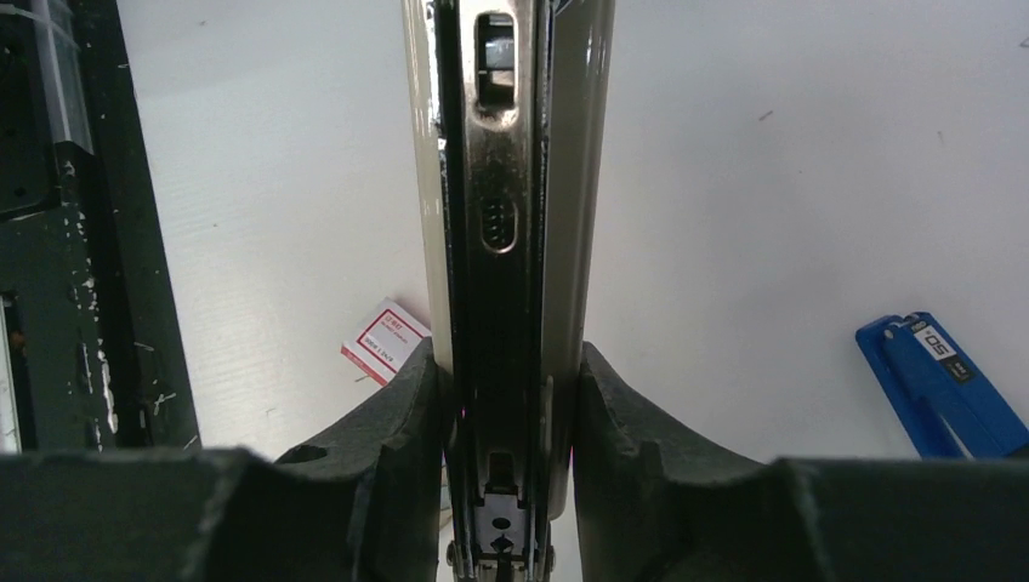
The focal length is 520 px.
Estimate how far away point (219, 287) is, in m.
0.309
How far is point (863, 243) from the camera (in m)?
0.347
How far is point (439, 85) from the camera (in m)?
0.083
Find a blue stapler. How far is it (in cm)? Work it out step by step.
Position in the image: (948, 403)
Edge pixels: (904, 425), (976, 366)
Size in the image = √((976 - 904)² + (425 - 366)²) = 93 px
Actual size ≈ 5.2 cm
Depth = focal length · actual size / size in the image = 520 · 5.2 / 93 = 29.1 cm
